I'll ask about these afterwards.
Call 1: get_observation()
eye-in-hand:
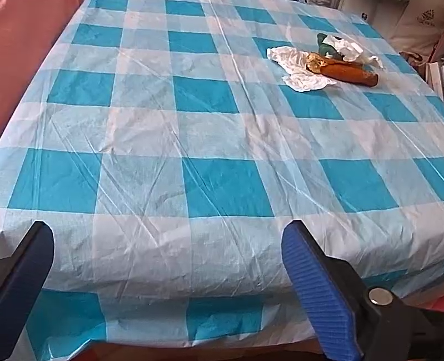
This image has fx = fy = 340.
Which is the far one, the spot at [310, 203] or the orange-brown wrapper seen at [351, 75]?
The orange-brown wrapper seen at [351, 75] lies farther out.
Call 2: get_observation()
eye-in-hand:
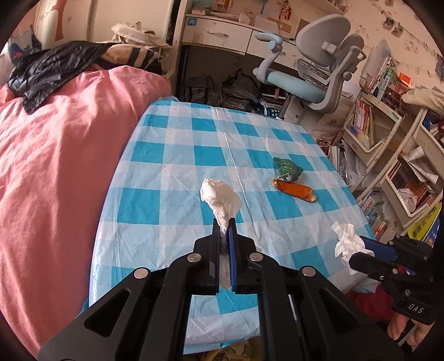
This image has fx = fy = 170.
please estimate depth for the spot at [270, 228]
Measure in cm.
I'd estimate 22.7 centimeters.
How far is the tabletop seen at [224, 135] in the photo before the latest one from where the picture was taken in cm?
About 26.6 centimeters.
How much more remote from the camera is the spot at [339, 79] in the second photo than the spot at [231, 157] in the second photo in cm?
Roughly 18.7 centimeters farther from the camera.
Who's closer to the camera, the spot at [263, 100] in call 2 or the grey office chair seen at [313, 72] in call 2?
That would be the grey office chair seen at [313, 72] in call 2.
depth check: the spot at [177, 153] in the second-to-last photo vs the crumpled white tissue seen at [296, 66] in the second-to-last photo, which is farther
The crumpled white tissue seen at [296, 66] in the second-to-last photo.
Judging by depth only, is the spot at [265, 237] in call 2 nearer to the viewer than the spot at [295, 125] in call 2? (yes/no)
Yes
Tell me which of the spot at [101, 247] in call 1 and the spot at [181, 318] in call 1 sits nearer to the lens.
That would be the spot at [101, 247] in call 1.
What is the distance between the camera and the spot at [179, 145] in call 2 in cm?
31.0 centimeters from the camera.
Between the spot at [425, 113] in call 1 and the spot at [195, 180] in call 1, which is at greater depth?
The spot at [425, 113] in call 1 is deeper.
